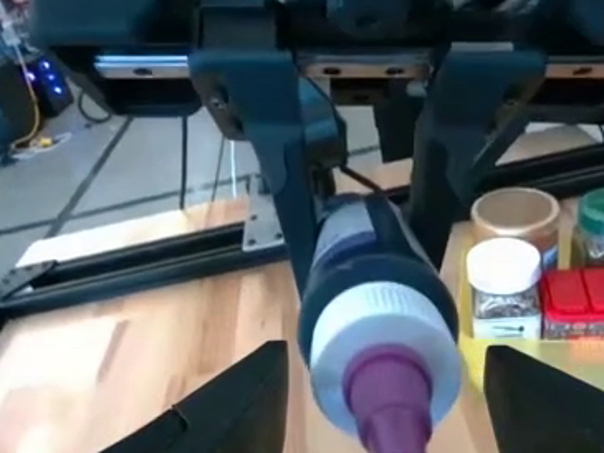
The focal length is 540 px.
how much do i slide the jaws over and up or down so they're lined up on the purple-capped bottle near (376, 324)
Go 0.1in to the left and 0.6in up.
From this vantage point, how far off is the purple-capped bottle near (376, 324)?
That's 3.7in.
